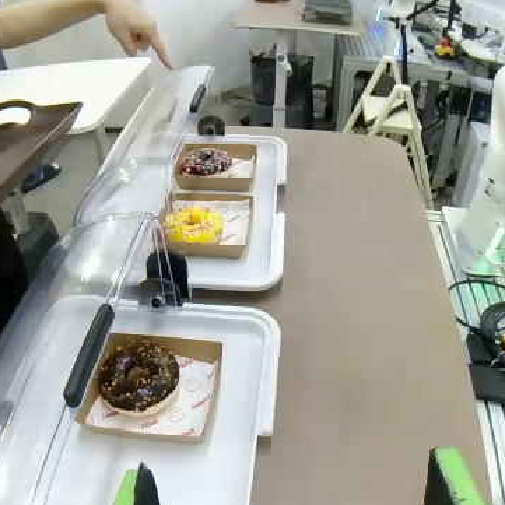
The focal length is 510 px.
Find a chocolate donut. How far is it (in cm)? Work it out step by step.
Pixel: (139, 375)
Edge pixels: (111, 406), (167, 349)
Apparent size = √((167 − 111)² + (406 − 349)²) = 80 px
Physical size ≈ 9.2 cm
Distance from the camera = focal length × physical size ÷ apparent size = 510 × 9.2 ÷ 80 = 58.6 cm
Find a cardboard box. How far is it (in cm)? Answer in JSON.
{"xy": [246, 151], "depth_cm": 98.4}
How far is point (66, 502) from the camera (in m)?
0.448
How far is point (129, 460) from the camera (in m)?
0.498
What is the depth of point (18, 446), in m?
0.485
